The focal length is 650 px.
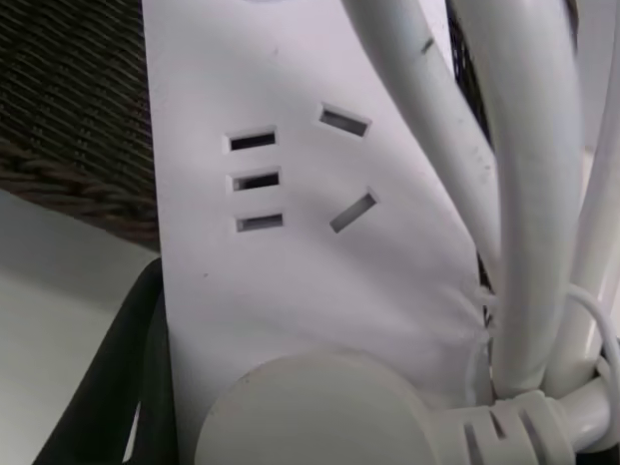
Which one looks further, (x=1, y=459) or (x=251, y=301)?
(x=1, y=459)

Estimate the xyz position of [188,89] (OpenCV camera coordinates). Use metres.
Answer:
(-0.021, -0.025, 0.115)

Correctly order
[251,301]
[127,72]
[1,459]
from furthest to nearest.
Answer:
[127,72], [1,459], [251,301]

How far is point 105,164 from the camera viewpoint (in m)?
0.313

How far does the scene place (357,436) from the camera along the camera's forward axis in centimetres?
7.8

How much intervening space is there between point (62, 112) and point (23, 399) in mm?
138

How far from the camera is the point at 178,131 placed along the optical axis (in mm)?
113

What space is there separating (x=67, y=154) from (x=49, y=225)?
3.6 cm

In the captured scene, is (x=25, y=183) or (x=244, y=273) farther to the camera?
(x=25, y=183)

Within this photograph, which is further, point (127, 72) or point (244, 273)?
point (127, 72)

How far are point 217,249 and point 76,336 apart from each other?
0.222m

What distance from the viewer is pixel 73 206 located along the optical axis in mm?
216

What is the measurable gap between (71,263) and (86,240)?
1.4cm

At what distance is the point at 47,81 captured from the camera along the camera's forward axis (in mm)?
319

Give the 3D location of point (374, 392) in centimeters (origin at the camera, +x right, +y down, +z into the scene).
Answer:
(0.8, 2.0, 7.9)

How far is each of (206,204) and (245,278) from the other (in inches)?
0.58

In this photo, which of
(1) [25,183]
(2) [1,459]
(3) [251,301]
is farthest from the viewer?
(2) [1,459]

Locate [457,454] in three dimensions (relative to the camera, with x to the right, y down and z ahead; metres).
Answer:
(0.019, 0.028, 0.079)

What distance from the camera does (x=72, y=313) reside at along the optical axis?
0.304m

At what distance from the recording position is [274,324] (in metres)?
0.102

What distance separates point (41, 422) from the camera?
0.932 ft

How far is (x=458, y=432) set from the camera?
80 millimetres

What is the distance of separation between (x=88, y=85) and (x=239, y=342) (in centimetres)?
25.9
